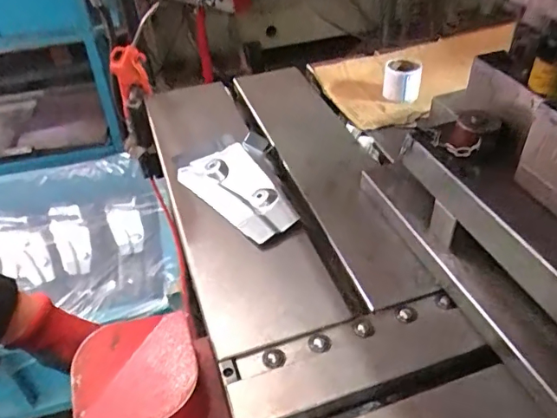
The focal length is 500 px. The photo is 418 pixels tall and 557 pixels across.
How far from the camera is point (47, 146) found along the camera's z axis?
2.44m

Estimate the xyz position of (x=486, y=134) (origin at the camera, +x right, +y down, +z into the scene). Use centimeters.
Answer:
(22.4, -8.0, 53.7)

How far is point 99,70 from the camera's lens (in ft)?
6.74

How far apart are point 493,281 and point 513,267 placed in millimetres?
40

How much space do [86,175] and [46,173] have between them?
13.7cm

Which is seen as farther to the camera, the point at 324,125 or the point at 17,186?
the point at 17,186

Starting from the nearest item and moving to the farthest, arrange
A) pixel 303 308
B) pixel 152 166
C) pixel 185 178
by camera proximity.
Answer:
1. pixel 303 308
2. pixel 185 178
3. pixel 152 166

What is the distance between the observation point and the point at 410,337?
20.66 inches

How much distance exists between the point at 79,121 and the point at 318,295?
229.1cm

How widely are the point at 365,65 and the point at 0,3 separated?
5.131ft

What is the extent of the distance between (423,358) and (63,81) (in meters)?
2.63

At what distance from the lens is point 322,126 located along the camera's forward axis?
2.869ft

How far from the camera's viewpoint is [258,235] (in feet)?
2.08

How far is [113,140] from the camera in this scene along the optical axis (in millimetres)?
2194

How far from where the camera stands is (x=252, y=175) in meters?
0.71

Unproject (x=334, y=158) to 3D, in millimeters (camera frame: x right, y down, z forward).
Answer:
(90, -81, 802)

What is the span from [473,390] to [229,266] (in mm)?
304

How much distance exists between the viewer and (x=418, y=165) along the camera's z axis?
59.2 cm

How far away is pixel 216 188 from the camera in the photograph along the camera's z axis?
0.71m

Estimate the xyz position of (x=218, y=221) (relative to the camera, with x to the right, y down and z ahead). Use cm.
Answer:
(-8.0, 1.7, 67.4)

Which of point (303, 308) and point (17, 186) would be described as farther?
point (17, 186)

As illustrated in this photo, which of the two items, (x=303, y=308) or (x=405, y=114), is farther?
(x=405, y=114)

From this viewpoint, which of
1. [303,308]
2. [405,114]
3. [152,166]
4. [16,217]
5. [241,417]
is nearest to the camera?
[241,417]
